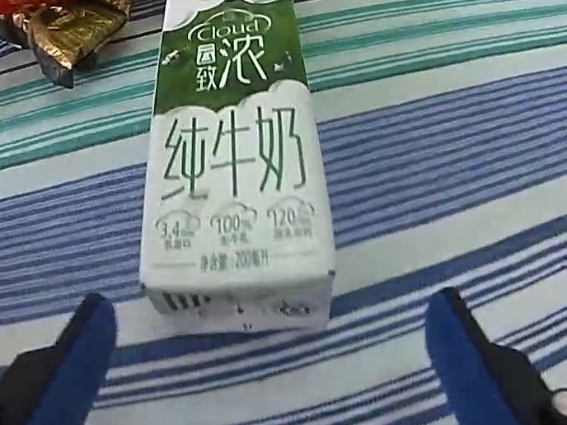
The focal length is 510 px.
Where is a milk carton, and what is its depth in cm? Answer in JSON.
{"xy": [233, 157], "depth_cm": 12.8}
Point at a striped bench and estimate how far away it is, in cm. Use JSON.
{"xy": [432, 25], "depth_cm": 21.7}
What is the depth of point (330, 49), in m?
0.208
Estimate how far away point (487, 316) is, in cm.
13.8
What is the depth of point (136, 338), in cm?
13.9
